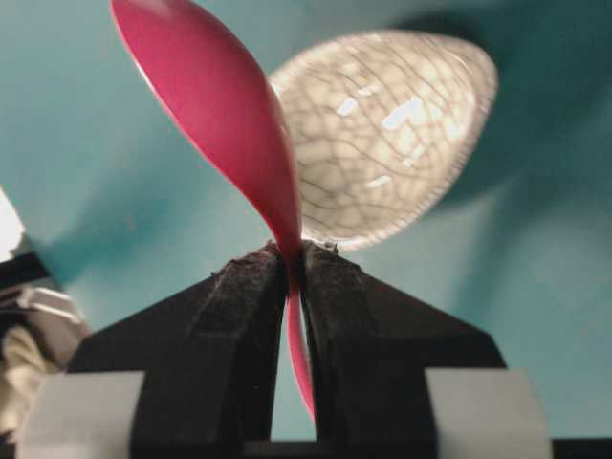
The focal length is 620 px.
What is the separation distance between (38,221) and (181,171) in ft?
0.467

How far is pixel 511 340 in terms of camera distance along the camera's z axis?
7.77 inches

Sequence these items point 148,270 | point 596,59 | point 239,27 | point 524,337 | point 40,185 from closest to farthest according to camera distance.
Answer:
point 596,59 → point 524,337 → point 239,27 → point 148,270 → point 40,185

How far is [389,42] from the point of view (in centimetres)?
17.5

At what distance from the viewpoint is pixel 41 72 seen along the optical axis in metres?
0.339

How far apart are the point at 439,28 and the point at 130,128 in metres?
0.167

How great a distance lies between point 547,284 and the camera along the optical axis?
0.186 m

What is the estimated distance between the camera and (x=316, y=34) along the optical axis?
0.216 meters

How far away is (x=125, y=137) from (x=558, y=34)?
0.206 metres

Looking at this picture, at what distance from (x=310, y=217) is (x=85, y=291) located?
0.681 ft

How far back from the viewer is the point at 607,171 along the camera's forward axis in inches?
6.59

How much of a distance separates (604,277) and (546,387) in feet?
0.134

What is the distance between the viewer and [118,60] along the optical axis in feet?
0.964

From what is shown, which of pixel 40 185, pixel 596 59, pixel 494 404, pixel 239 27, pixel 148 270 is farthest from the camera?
pixel 40 185

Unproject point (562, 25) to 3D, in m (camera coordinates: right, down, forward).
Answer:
(0.070, -0.057, 0.167)

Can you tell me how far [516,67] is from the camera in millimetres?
177

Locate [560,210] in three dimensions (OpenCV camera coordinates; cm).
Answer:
(7.4, -0.8, 17.8)

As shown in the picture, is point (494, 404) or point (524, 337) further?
point (524, 337)

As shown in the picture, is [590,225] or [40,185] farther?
[40,185]

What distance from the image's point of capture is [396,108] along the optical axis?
0.632 feet

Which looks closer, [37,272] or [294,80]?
[294,80]

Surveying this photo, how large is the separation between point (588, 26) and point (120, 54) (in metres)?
0.207

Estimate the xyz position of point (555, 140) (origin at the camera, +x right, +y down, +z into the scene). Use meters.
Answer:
(0.071, -0.028, 0.175)
